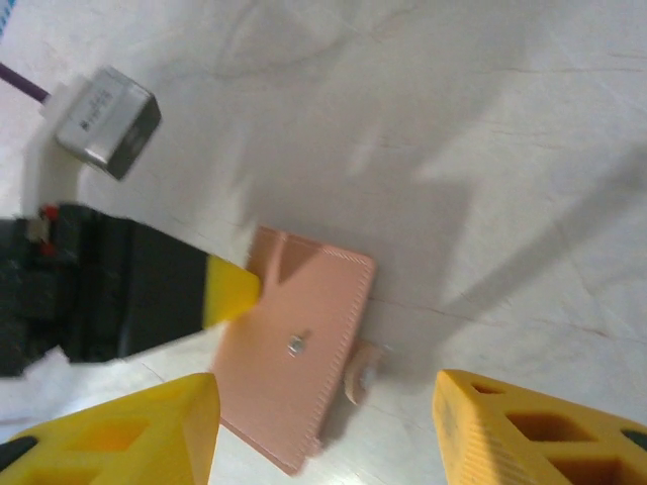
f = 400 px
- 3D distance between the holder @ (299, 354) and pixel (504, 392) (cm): 12.7
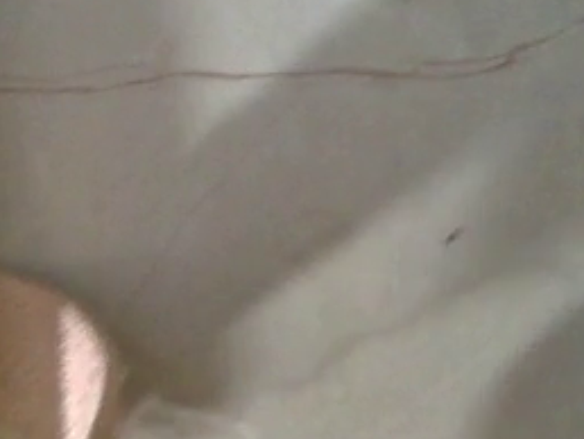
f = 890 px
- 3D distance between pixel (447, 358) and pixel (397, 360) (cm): 0.5
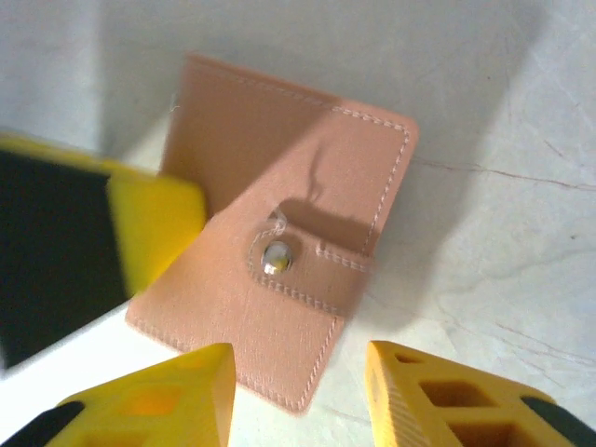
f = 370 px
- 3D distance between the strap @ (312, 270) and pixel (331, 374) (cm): 5.1
